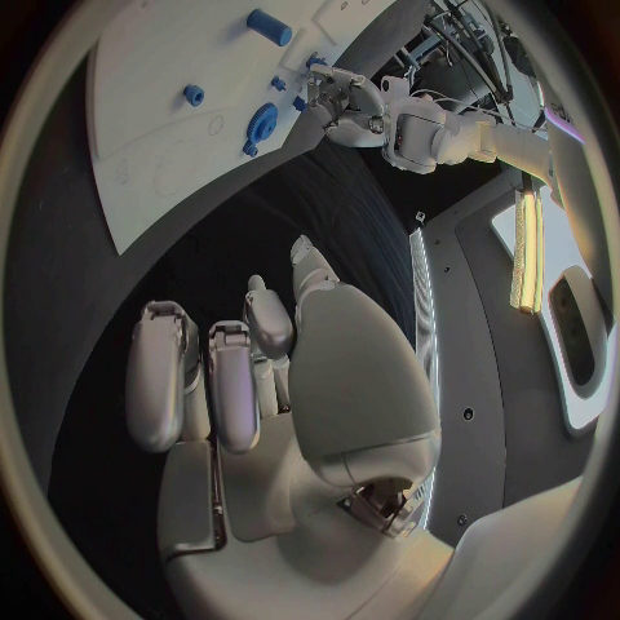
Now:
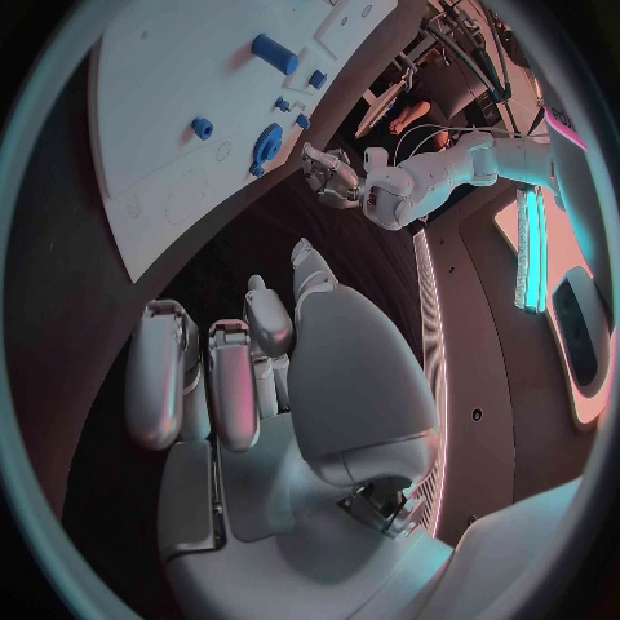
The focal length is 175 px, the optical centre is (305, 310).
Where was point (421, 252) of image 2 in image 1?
[417, 252]
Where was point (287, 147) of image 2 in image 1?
[283, 131]
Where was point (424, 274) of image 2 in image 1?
[419, 273]
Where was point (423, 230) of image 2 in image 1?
[419, 229]
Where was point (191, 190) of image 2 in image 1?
[182, 162]
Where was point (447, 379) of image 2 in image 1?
[439, 379]
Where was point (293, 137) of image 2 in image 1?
[290, 121]
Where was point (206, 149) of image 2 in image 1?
[197, 119]
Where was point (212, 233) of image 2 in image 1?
[203, 212]
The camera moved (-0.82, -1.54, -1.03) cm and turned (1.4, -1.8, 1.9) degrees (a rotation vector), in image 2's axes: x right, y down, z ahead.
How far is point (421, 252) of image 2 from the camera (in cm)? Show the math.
Match in image 1: (417, 252)
Lens distortion: too large to triangulate
Depth by eye ~ 233.3 cm
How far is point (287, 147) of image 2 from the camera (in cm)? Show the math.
Match in image 1: (283, 131)
Lens distortion: too large to triangulate
Depth by eye ~ 33.2 cm
